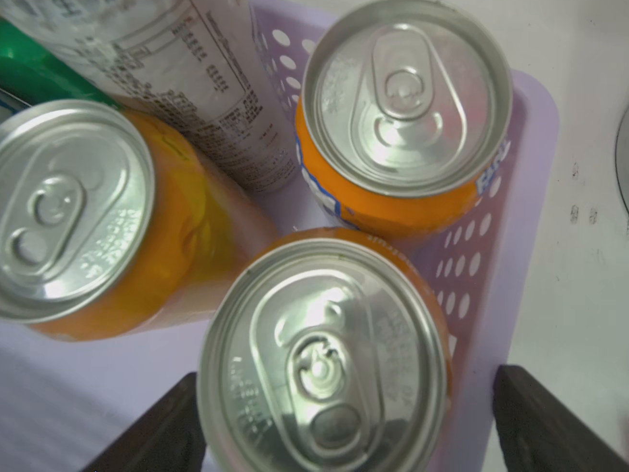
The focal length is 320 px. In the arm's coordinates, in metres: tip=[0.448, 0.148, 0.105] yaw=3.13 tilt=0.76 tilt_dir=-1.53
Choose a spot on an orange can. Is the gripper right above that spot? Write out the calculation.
Orange can: pixel (325, 345)
Going straight down, the gripper lands at: (347, 382)
Error right in the image ≈ -0.005 m
Error up in the image ≈ 0.013 m
Image right, in the arm's axes = (cos(yaw), sin(yaw)) = (cos(3.13), sin(3.13)) = (-1.000, 0.012)
Image up, in the arm's axes = (-sin(yaw), cos(yaw)) = (-0.012, -1.000)
Move = error right × image right + error up × image up = -0.005 × (-1.000, 0.012) + 0.013 × (-0.012, -1.000) = (0.005, -0.013) m
Target = tip + move = (0.448, 0.148) + (0.005, -0.013) = (0.453, 0.135) m
Length of the move = √(0.005² + (-0.013)²) = 0.014 m
Lined up (within 0.02 m)? 0.014 < 0.02, so yes
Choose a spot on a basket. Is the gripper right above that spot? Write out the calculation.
Basket: pixel (530, 132)
Going straight down, the gripper lands at: (347, 382)
Error right in the image ≈ 0.070 m
Error up in the image ≈ 0.080 m
Image right, in the arm's axes = (cos(yaw), sin(yaw)) = (cos(3.13), sin(3.13)) = (-1.000, 0.012)
Image up, in the arm's axes = (-sin(yaw), cos(yaw)) = (-0.012, -1.000)
Move = error right × image right + error up × image up = 0.070 × (-1.000, 0.012) + 0.080 × (-0.012, -1.000) = (-0.071, -0.079) m
Target = tip + move = (0.448, 0.148) + (-0.071, -0.079) = (0.377, 0.069) m
Length of the move = √((-0.071)² + (-0.079)²) = 0.106 m
Lined up (within 0.02 m)? 0.106 ≥ 0.02, so no
